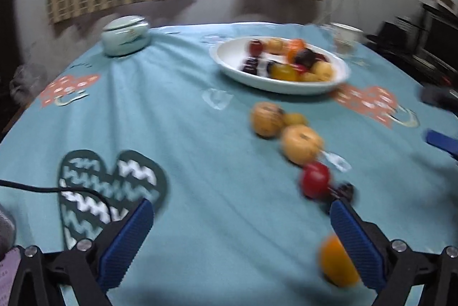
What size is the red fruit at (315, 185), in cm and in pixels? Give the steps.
Real span ~ 3.4 cm
Opposite edges: (315, 161), (315, 199)
Span in the image = 199 - 161 = 38 px
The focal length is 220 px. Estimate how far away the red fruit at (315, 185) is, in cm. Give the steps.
Distance from the camera = focal length * real span / span in the image = 220 * 3.4 / 38 = 19.7 cm
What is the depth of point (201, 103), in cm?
30.6
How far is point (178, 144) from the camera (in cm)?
24.0
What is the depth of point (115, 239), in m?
0.071
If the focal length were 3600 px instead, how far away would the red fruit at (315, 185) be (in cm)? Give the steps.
Distance from the camera = focal length * real span / span in the image = 3600 * 3.4 / 38 = 322.1 cm
